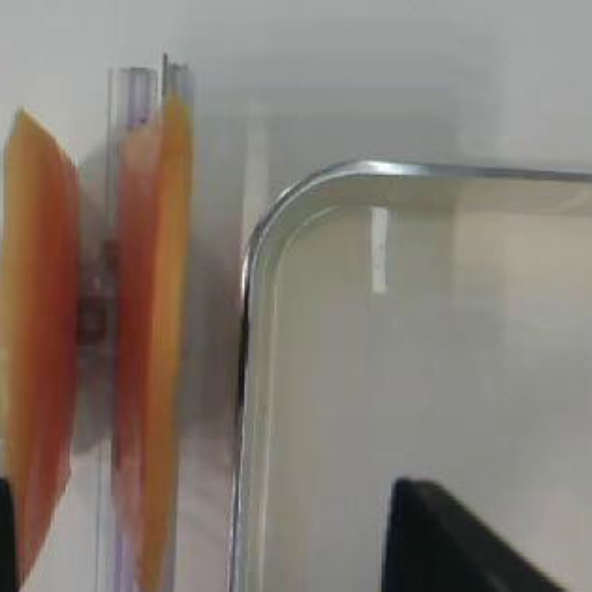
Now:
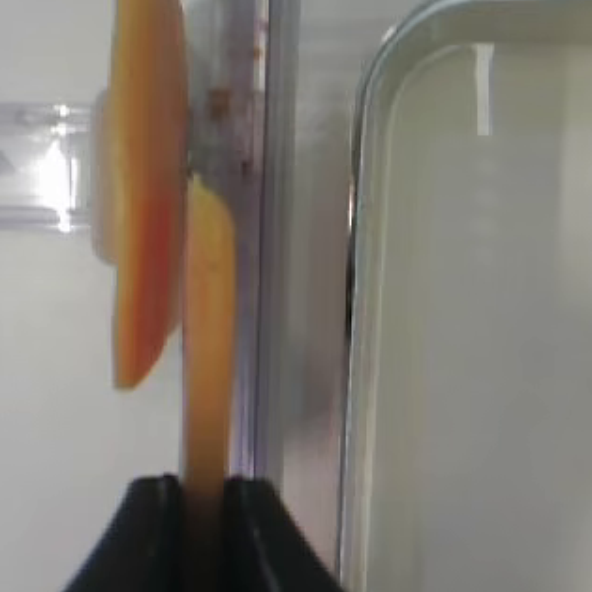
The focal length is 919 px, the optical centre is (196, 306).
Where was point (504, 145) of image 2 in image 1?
[393, 302]
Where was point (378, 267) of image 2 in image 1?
[272, 418]
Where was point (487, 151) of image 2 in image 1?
[377, 307]
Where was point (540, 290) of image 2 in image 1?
[428, 443]
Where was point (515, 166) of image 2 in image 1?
[404, 322]
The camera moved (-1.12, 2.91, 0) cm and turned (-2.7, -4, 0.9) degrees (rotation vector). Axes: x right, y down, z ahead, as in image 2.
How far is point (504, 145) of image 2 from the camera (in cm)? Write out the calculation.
Match in image 1: (393, 302)
Lens distortion: small
With the camera's turn undone = (393, 302) rotated by (2.7, 4, -0.9) degrees = (461, 255)
Disparity in y = 255 - 145 = 110 px
Pixels from centre = 255 - 306 = -51 px
Depth = (focal length × move down - pixels from centre × move ahead) / disparity = (919 × 2.91 - (-51) × 0) / 110 = (2674.29 - 0) / 110 = 2674.29 / 110 = 24.3 cm
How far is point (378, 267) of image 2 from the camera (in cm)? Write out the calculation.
Match in image 1: (272, 418)
Lens distortion: small
With the camera's turn undone = (272, 418) rotated by (2.7, 4, -0.9) degrees = (338, 373)
Disparity in y = 373 - 267 = 106 px
Pixels from centre = 373 - 306 = 67 px
Depth = (focal length × move down - pixels from centre × move ahead) / disparity = (919 × 2.91 - 67 × 0) / 106 = (2674.29 - 0) / 106 = 2674.29 / 106 = 25.2 cm
